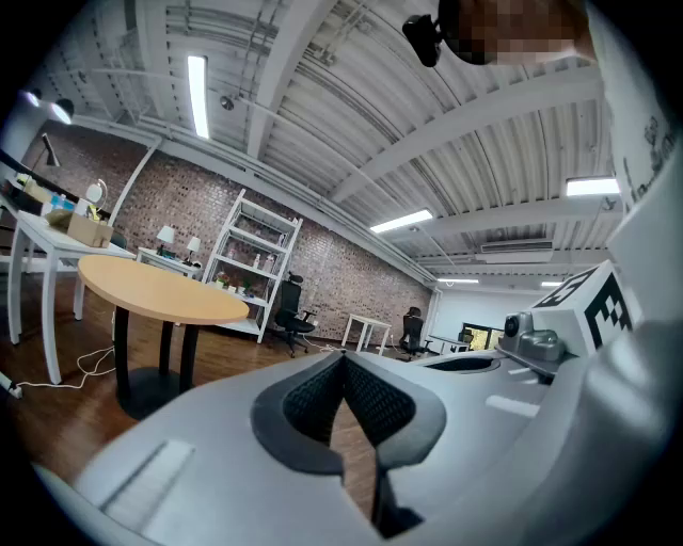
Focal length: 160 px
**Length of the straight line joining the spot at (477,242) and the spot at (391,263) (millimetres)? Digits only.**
2278

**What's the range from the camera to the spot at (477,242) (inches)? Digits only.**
117.7

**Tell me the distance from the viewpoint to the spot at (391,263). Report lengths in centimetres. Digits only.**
448.0

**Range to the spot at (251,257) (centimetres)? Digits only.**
261.8

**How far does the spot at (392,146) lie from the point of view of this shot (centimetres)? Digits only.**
173.6

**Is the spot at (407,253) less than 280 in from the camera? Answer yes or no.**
Yes

